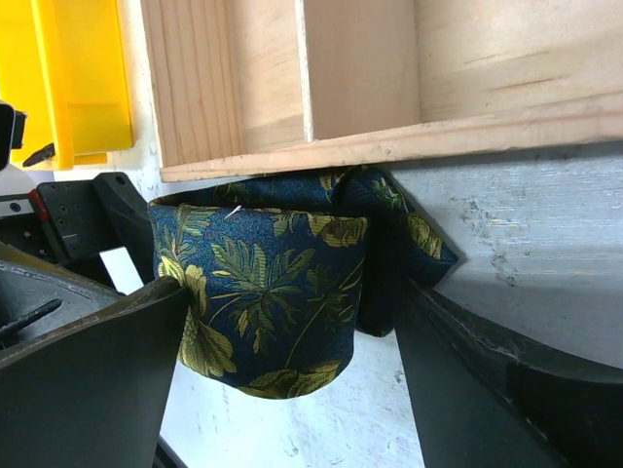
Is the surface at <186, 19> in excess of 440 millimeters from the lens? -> No.
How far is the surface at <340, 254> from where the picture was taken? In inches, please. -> About 4.8 inches.
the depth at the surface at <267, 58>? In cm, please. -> About 19.2 centimeters.
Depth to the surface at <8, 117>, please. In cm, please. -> About 24.0 centimeters.
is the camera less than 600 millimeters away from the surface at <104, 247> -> Yes.
